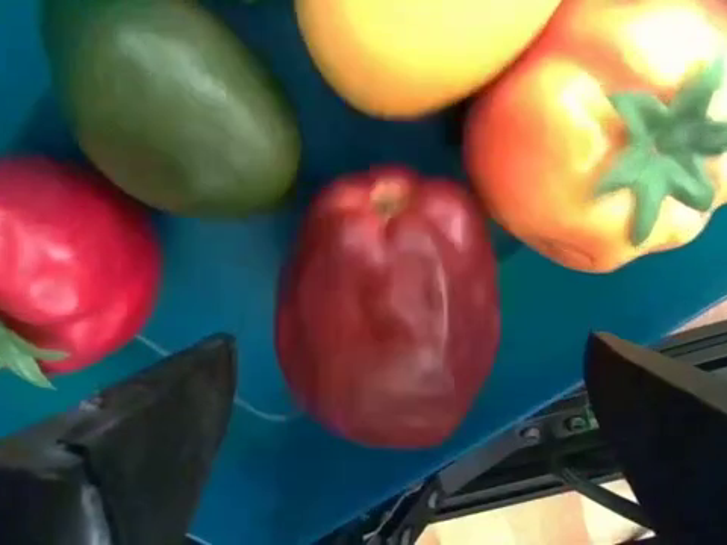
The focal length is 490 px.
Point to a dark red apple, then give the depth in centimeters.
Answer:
(390, 309), 13.5 centimeters

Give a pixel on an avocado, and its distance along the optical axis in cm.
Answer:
[173,99], 12.1 cm

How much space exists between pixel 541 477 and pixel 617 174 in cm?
19.4

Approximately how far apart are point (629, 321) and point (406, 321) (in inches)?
3.12

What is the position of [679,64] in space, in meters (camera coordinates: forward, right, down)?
(0.111, 0.072, -0.048)

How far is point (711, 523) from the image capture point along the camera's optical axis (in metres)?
0.076

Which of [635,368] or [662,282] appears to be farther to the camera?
[662,282]

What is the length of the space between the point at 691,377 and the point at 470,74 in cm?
8.2

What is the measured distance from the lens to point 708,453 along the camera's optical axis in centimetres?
7.5

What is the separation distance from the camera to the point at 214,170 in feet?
0.430

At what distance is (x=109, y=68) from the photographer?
0.116 meters

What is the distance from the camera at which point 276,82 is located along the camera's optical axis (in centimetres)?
13.1

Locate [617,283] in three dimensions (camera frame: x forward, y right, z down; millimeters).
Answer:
(167, 87, 4)

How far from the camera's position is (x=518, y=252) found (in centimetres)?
19.5

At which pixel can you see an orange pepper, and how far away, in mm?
[629, 129], 118 mm

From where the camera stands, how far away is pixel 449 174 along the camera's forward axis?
0.173m

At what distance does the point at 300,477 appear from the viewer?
0.225 metres

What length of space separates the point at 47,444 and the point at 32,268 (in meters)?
0.091

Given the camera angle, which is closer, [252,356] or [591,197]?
[591,197]

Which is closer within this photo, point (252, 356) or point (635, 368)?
point (635, 368)
